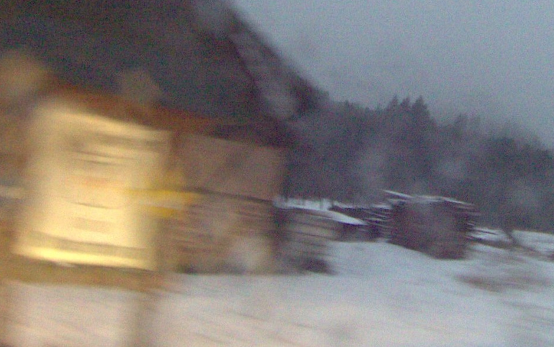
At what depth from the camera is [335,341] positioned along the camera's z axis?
634 centimetres

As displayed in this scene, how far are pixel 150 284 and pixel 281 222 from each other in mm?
7932

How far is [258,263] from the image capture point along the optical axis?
499 inches

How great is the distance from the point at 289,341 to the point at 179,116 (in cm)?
259

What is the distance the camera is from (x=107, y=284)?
5.35 meters

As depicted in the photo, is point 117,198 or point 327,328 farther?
point 327,328

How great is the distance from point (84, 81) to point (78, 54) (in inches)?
10.2

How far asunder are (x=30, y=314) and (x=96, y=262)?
270 cm

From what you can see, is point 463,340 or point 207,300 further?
point 207,300

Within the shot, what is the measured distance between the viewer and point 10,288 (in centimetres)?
500

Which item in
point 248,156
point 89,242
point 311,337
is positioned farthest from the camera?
point 248,156

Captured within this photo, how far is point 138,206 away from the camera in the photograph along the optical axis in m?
5.56

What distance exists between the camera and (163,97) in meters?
5.29

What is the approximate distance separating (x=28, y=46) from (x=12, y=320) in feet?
6.67

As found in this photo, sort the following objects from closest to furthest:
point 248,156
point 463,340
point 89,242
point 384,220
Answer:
point 89,242 < point 463,340 < point 248,156 < point 384,220

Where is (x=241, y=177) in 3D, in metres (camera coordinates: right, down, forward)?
(-0.70, 0.10, 12.70)

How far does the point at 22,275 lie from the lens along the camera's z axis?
5047mm

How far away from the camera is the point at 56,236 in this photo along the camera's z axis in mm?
5251

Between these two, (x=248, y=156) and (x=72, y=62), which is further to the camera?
(x=248, y=156)

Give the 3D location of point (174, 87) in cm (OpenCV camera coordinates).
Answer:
(-85, -69, 536)

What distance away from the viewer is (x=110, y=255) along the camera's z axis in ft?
17.8

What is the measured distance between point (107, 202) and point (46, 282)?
2.65 ft

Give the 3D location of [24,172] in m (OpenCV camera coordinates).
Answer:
(-1.94, 0.03, 5.04)
